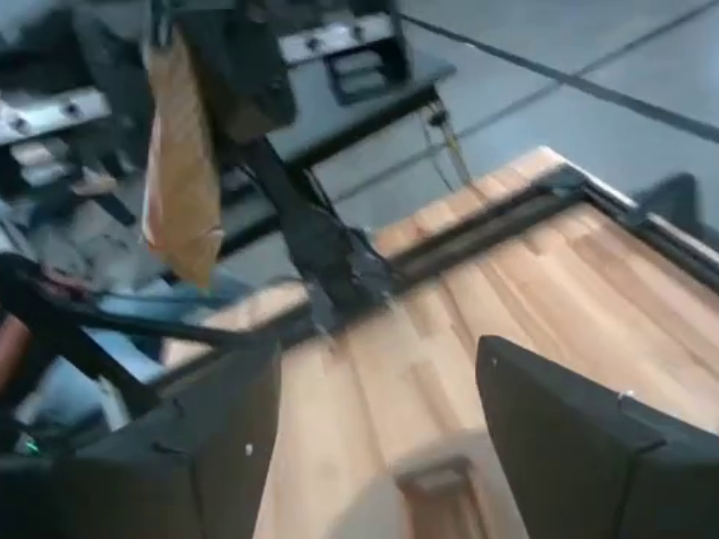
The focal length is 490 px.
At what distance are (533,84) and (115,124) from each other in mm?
3131

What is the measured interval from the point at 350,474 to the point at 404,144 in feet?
8.51

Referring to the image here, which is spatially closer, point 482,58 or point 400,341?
point 400,341

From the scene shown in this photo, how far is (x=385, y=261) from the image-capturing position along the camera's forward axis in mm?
762

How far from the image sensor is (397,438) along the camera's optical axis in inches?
21.43

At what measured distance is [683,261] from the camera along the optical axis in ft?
1.81

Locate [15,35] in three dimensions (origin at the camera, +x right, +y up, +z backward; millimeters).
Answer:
(-129, 88, -178)

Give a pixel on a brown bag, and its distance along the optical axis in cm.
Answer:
(179, 155), 15.0 cm

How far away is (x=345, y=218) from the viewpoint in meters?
2.59

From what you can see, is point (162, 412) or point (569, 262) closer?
point (162, 412)

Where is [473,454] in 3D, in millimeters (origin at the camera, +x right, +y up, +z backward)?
(113, -186, -494)

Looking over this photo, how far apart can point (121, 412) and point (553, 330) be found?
592mm

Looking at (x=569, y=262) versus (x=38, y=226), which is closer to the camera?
(x=569, y=262)

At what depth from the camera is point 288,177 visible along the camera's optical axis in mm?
628

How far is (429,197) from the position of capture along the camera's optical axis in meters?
2.38

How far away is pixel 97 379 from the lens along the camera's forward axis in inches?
26.93

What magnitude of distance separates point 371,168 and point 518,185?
2.14 metres

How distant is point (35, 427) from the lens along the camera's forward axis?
2.645 feet
